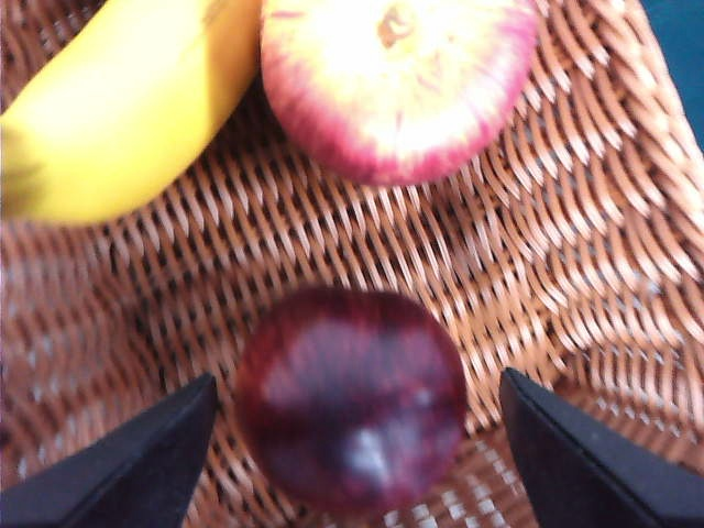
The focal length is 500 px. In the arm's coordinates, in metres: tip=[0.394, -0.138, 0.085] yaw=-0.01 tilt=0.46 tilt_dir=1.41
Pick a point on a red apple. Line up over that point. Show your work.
Red apple: at (350, 391)
Going straight down, the gripper lands at: (364, 384)
Gap right in the image ≈ -0.004 m
Gap up in the image ≈ 0.000 m
Image right, in the arm's axes = (cos(yaw), sin(yaw)) = (cos(-0.01), sin(-0.01)) = (1.000, -0.010)
Image up, in the arm's axes = (-sin(yaw), cos(yaw)) = (0.010, 1.000)
Move = gap right × image right + gap up × image up = -0.004 × (1.000, -0.010) + 0.000 × (0.010, 1.000) = (-0.004, 0.000) m
Target = tip + move = (0.394, -0.138) + (-0.004, 0.000) = (0.390, -0.138) m
Distance to move = √((-0.004)² + 0.000²) = 0.004 m
Lined up before moving (within 0.02 m)? 0.004 < 0.02, so yes
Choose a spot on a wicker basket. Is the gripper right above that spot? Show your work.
Wicker basket: at (556, 255)
Going straight down, the gripper lands at: (364, 384)
Gap right in the image ≈ 0.068 m
Gap up in the image ≈ 0.037 m
Image right, in the arm's axes = (cos(yaw), sin(yaw)) = (cos(-0.01), sin(-0.01)) = (1.000, -0.010)
Image up, in the arm's axes = (-sin(yaw), cos(yaw)) = (0.010, 1.000)
Move = gap right × image right + gap up × image up = 0.068 × (1.000, -0.010) + 0.037 × (0.010, 1.000) = (0.068, 0.036) m
Target = tip + move = (0.394, -0.138) + (0.068, 0.036) = (0.462, -0.102) m
Distance to move = √(0.068² + 0.036²) = 0.077 m
Lined up (within 0.02 m)? 0.077 ≥ 0.02, so no
